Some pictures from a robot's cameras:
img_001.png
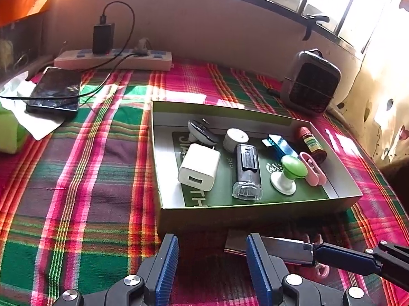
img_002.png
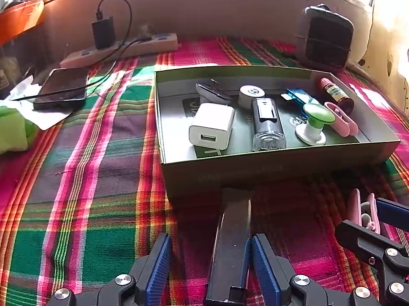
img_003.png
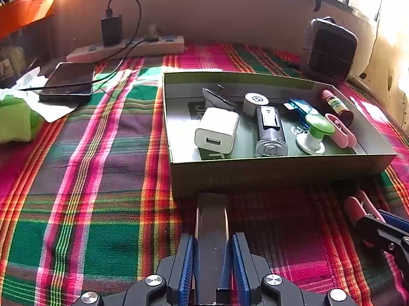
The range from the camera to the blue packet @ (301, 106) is 23.2 cm.
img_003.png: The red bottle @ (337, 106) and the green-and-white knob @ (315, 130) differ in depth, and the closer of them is the green-and-white knob.
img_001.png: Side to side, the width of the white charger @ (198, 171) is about 3.2 cm.
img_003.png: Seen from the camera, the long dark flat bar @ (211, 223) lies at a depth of 12.7 cm.
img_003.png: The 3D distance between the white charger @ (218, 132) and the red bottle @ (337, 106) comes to 17.8 cm.
